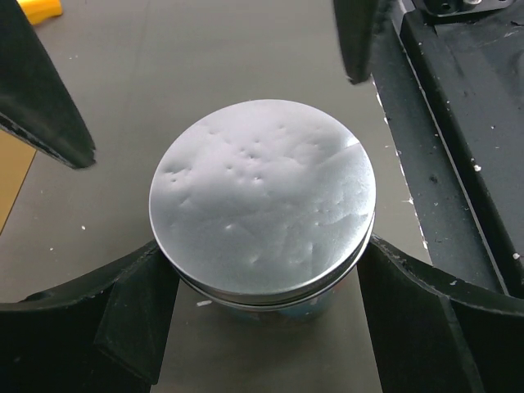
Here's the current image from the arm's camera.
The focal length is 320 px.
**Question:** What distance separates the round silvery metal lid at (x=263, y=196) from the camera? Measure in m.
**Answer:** 0.110 metres.

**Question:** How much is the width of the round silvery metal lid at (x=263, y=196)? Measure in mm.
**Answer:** 78 millimetres.

